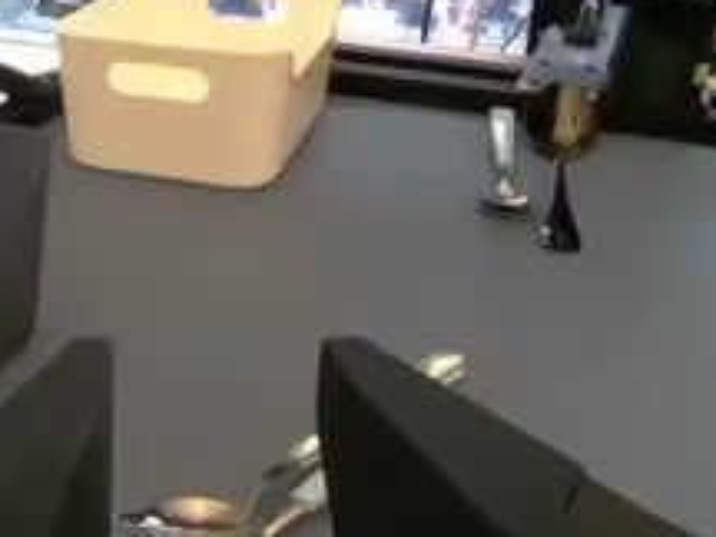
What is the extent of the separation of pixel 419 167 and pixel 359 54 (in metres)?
0.19

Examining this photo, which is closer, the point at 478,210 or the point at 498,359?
the point at 498,359

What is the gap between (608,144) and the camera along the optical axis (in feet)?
2.33

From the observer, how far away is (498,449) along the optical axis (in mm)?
84

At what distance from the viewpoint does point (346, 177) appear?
24.63 inches

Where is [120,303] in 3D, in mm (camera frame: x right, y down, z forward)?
(-105, 16, 469)

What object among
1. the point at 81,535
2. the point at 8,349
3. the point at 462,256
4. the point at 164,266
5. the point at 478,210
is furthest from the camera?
the point at 478,210

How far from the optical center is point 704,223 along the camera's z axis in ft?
1.99

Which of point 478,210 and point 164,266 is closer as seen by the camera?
point 164,266

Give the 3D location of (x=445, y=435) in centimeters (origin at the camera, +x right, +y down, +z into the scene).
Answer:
(0.6, 1.2, 8.6)

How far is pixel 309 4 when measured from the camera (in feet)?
2.34

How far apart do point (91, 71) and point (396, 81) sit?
254 millimetres

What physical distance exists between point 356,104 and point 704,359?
12.88 inches

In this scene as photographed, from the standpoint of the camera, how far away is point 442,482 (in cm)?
7.9

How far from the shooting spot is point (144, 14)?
2.348 ft

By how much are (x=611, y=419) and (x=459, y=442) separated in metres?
0.36

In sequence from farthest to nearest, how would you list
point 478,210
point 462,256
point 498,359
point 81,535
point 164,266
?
point 478,210 > point 462,256 > point 164,266 > point 498,359 > point 81,535

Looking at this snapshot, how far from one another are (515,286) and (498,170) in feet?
0.45

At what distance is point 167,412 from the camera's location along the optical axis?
401mm

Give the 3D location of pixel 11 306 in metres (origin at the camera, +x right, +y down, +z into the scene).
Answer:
(-0.134, 0.015, 0.402)

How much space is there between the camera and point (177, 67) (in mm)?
560

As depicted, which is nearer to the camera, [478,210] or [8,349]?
[8,349]

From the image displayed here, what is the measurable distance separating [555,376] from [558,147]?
0.26m
